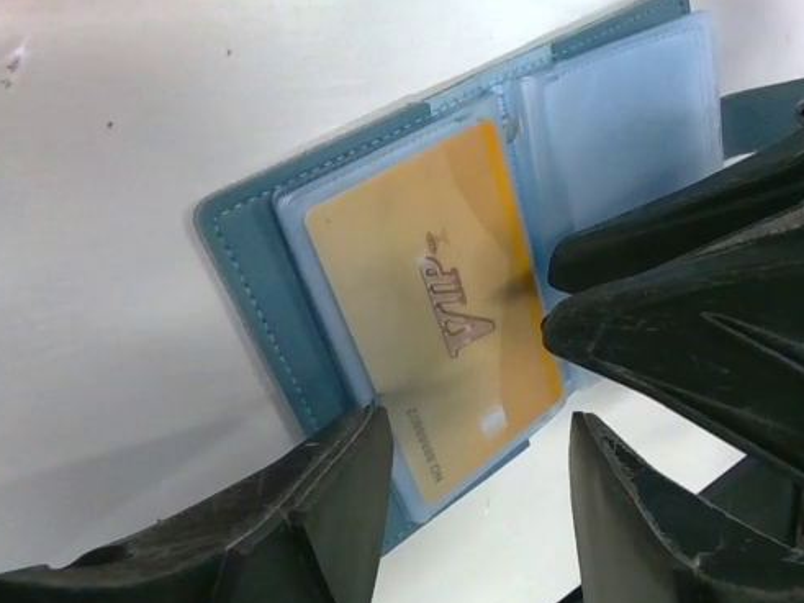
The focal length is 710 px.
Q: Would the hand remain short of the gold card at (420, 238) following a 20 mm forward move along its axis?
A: Yep.
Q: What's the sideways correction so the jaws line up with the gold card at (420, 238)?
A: My estimate is 1.4 cm to the left.
